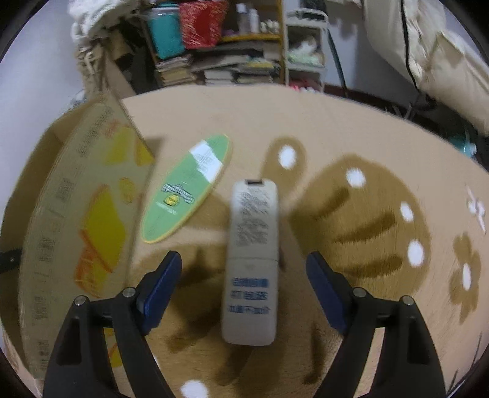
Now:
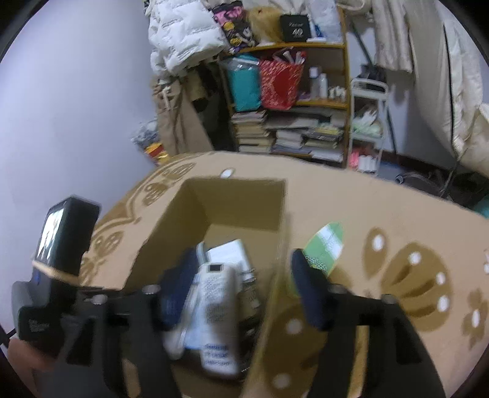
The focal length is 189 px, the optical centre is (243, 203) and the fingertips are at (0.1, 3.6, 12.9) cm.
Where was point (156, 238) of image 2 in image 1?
[21, 192]
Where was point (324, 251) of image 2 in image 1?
[194, 173]
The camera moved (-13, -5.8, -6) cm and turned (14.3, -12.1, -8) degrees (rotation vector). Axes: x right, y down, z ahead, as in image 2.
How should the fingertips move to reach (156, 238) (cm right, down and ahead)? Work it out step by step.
In image 1: (21, 192)
Lens distortion: too large to triangulate
Depth ≈ 20.7 cm
Right of the camera ≈ -10.5 cm
Down from the camera ≈ 4.2 cm
From the fingertips = (right, down, depth) − fingertips = (-10.5, 4.2, 20.7) − (0.1, 3.6, 12.9) = (-10.6, 0.6, 7.8) cm
Between the fingers? no
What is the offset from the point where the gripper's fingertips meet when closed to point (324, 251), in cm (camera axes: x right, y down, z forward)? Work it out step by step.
In image 1: (194, 173)
Lens distortion: too large to triangulate
Depth ≈ 25.8 cm
Right of the camera ≈ 12.1 cm
Down from the camera ≈ 7.2 cm
From the fingertips = (right, down, depth) − fingertips = (12.1, 7.2, 25.8) − (0.1, 3.6, 12.9) = (12.0, 3.6, 12.9) cm
Between the fingers? no
